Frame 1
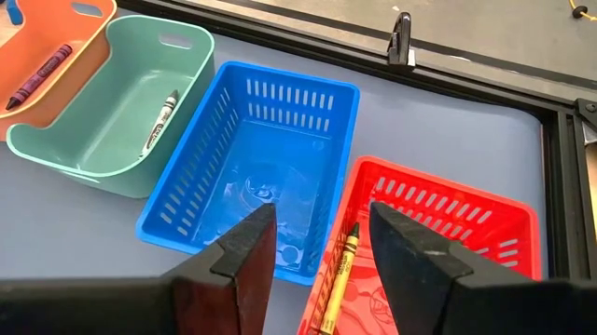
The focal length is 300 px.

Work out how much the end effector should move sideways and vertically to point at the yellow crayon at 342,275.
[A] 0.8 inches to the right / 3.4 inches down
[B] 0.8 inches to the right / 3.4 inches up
[A]
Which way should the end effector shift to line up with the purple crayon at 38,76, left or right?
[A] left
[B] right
[A]
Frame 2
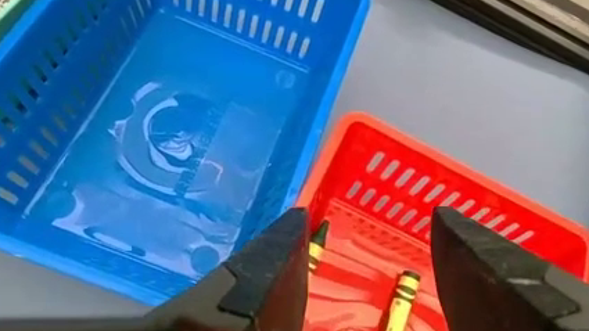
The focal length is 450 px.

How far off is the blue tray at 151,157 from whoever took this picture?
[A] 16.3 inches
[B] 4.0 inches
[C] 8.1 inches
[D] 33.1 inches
[C]
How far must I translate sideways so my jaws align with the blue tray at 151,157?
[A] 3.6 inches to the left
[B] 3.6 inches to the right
[A]
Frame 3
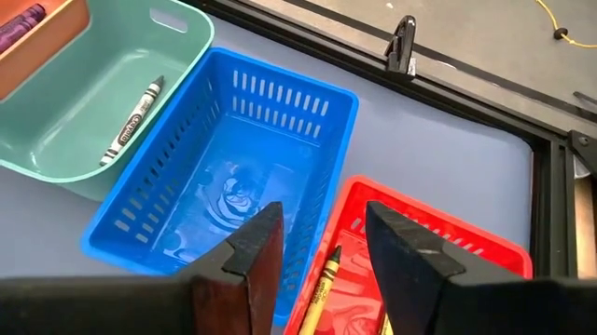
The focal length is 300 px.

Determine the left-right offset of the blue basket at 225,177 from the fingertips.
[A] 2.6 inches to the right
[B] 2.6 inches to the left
[B]
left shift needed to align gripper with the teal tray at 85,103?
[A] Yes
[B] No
[A]
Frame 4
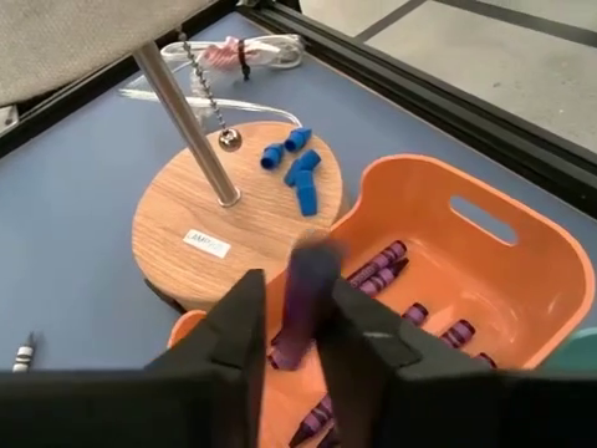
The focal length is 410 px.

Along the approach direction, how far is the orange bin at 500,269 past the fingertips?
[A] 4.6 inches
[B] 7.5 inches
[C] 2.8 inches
[C]
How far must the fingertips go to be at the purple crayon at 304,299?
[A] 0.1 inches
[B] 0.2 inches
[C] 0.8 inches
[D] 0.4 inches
[C]
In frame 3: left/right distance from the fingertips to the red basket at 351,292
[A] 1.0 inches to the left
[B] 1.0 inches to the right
[B]
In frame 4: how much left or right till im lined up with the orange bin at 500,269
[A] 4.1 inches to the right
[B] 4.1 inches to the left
[A]
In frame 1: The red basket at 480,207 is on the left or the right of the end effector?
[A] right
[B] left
[A]
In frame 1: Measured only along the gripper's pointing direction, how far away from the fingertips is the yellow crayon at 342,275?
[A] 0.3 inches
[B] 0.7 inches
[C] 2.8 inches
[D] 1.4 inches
[C]
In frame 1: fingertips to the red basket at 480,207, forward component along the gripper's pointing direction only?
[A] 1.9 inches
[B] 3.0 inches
[B]
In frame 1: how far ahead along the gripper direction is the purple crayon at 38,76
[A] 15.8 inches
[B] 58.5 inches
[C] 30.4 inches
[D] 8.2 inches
[D]
